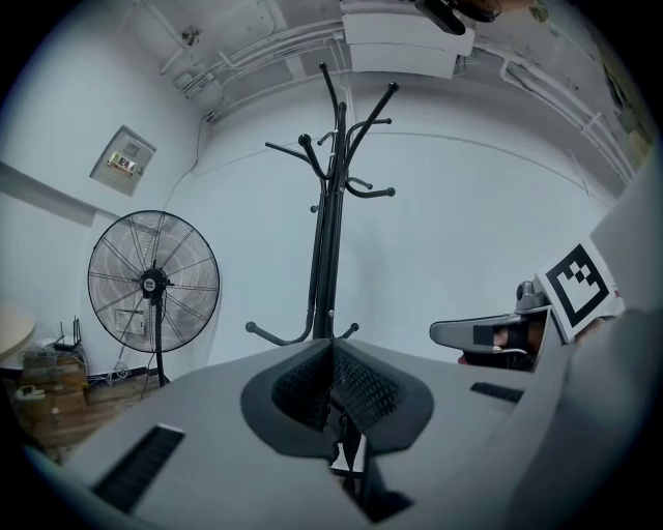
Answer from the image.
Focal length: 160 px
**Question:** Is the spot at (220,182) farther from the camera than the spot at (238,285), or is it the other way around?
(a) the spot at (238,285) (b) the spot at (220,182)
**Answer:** (b) the spot at (220,182)

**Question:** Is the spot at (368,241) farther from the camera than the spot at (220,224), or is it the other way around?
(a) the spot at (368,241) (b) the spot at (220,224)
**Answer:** (b) the spot at (220,224)

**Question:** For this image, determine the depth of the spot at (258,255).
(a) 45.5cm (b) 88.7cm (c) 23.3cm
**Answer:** (b) 88.7cm

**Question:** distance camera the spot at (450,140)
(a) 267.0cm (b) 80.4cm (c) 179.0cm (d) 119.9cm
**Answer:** (b) 80.4cm

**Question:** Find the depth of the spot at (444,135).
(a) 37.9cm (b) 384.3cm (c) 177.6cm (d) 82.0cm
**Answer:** (d) 82.0cm

